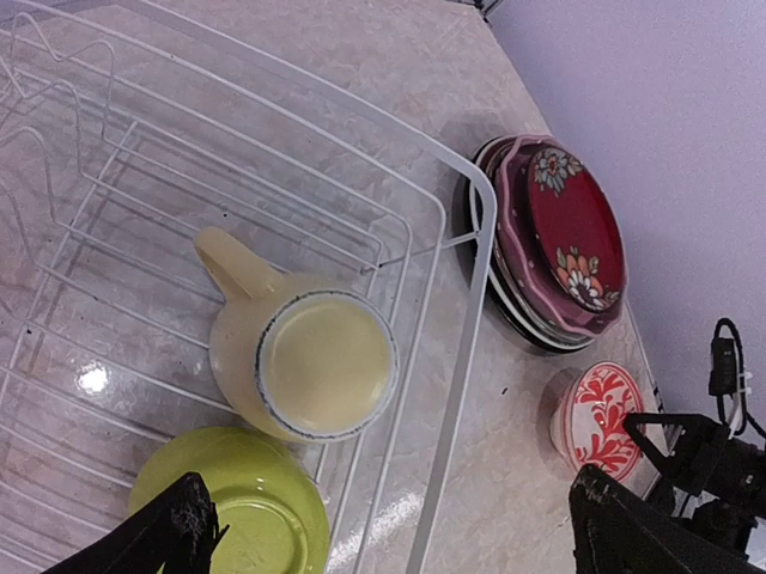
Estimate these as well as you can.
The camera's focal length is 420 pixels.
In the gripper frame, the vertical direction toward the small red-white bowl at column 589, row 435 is down.
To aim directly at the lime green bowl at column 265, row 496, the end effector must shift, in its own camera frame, down.
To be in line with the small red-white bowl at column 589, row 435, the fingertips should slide 8 in to the right.
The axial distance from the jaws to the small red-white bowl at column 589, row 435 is 8 in.
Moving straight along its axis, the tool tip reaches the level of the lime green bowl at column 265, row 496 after 2 in.
